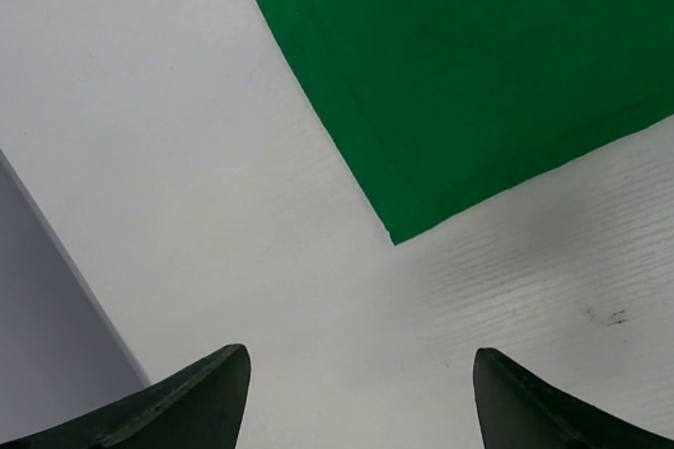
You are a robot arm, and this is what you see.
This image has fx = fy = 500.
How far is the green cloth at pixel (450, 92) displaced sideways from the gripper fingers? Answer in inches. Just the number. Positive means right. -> 1.4
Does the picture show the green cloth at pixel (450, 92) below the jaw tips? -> no
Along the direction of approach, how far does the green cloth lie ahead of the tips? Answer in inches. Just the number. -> 4.6
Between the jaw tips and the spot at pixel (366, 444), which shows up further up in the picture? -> the jaw tips
